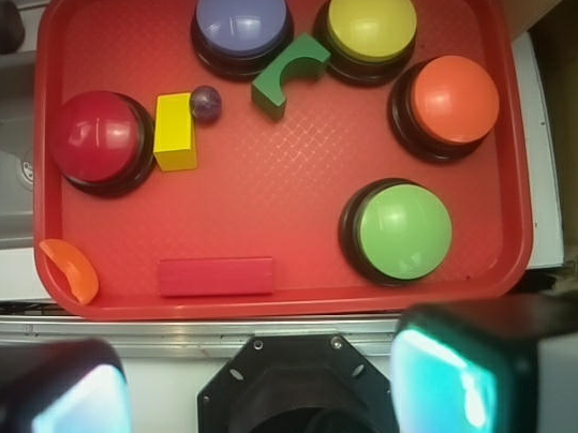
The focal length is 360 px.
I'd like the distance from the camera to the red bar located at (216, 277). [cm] 27.5 cm.
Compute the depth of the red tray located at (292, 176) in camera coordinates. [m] 0.298 m.
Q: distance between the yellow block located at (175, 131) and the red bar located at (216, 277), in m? 0.119 m.
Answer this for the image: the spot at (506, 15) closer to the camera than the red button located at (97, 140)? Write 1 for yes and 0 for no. 0
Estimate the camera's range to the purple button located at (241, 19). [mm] 271 mm.
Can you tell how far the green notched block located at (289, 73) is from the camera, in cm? 28.9 cm.
